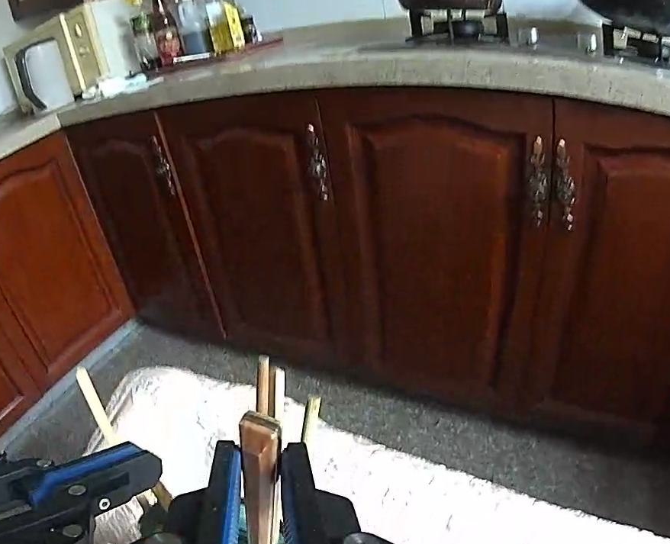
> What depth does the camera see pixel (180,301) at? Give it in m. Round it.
1.31 metres.
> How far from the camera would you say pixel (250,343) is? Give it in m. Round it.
1.27 metres.
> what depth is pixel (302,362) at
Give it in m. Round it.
1.22 metres.
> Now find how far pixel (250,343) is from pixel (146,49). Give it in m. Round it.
0.92 metres.
